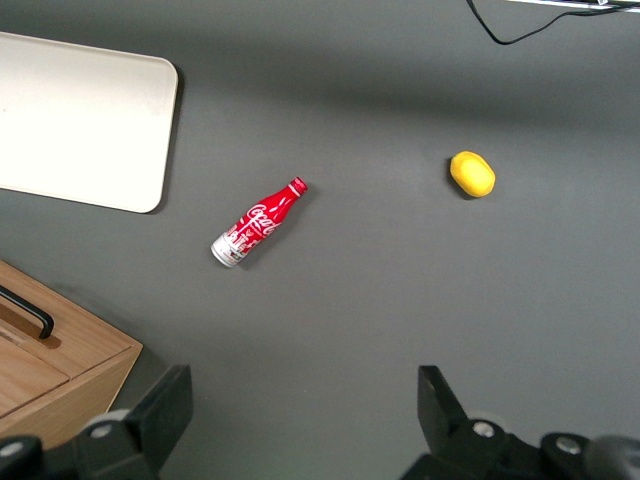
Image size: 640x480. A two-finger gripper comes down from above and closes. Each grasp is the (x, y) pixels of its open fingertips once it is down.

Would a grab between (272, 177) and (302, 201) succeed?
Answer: No

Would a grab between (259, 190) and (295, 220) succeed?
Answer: Yes

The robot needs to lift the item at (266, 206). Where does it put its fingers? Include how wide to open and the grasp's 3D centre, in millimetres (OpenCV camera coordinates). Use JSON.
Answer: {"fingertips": [[247, 205], [275, 237]], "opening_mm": 72, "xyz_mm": [-106, -32, 653]}

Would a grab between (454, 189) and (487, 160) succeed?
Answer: Yes

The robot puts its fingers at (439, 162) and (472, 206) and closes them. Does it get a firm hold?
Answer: No

